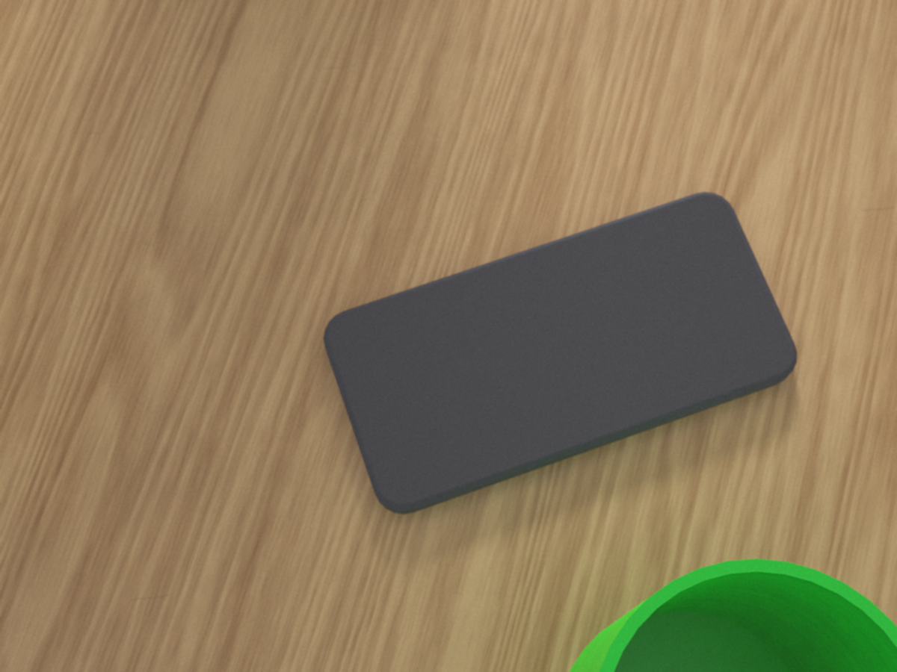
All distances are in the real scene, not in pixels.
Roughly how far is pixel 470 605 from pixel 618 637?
0.363 ft

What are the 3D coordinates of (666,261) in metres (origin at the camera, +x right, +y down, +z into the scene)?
(0.071, -0.024, 0.427)

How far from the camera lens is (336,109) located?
0.453 m

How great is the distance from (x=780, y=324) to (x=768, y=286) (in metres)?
0.014

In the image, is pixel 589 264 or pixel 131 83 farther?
pixel 131 83

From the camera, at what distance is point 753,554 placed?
40.7cm

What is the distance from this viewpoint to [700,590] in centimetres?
33.6

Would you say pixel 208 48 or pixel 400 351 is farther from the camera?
pixel 208 48

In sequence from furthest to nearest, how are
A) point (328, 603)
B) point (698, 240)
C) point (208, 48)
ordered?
point (208, 48) > point (698, 240) > point (328, 603)

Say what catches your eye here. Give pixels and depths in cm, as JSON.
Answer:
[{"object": "phone", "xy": [556, 351], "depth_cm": 41.8}]

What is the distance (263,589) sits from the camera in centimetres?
40.4

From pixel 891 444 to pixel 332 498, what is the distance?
0.180m

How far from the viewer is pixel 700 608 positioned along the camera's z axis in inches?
15.13

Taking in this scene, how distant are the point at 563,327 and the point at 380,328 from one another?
5.9 centimetres

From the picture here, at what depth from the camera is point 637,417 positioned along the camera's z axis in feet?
1.350

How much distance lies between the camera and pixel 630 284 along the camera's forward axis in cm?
42.5

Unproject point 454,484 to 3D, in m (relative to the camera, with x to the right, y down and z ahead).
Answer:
(0.002, 0.046, 0.405)

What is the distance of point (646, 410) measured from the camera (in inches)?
16.23
